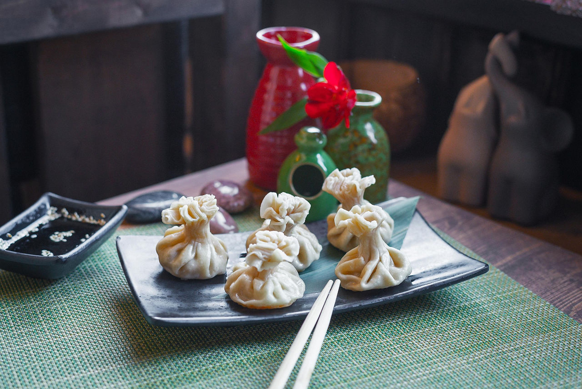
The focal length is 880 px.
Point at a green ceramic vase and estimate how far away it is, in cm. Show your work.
Position in the image: (363, 145)
Edges: (355, 90), (373, 203)
Apparent size = √((373 − 355)² + (203 − 90)²) = 114 px
True size ≈ 10.3 cm
Depth = focal length × true size / apparent size = 880 × 10.3 / 114 = 79.5 cm
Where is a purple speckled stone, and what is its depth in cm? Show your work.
Position in the image: (229, 195)
Edges: (204, 185), (251, 204)
Apparent size = √((251 − 204)² + (204 − 185)²) = 51 px
True size ≈ 4.6 cm
Depth = focal length × true size / apparent size = 880 × 4.6 / 51 = 79.4 cm
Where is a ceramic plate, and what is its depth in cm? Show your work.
Position in the image: (222, 310)
Edges: (131, 290), (486, 266)
Apparent size = √((486 − 131)² + (290 − 266)²) = 356 px
True size ≈ 26.3 cm
Depth = focal length × true size / apparent size = 880 × 26.3 / 356 = 65.0 cm
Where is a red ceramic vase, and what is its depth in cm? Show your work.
Position in the image: (276, 102)
Edges: (261, 186), (290, 27)
Apparent size = √((290 − 261)² + (186 − 27)²) = 162 px
True size ≈ 15.1 cm
Depth = focal length × true size / apparent size = 880 × 15.1 / 162 = 82.0 cm
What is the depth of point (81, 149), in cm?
104.0
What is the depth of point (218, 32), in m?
1.048
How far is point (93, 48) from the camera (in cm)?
100.4
